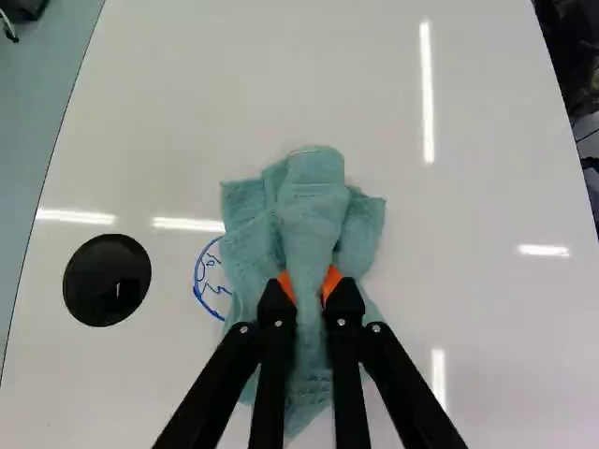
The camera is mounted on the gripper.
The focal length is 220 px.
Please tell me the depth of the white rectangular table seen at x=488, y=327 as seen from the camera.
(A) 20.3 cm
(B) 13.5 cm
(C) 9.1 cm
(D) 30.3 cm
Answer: A
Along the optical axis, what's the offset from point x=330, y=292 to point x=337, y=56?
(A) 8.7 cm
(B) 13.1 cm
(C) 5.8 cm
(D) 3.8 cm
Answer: B
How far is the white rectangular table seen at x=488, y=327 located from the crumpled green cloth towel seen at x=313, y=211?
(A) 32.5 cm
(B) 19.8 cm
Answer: B
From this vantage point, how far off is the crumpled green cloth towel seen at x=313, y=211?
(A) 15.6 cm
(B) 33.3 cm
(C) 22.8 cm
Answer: A
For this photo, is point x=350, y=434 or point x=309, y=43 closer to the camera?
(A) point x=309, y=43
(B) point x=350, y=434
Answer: B
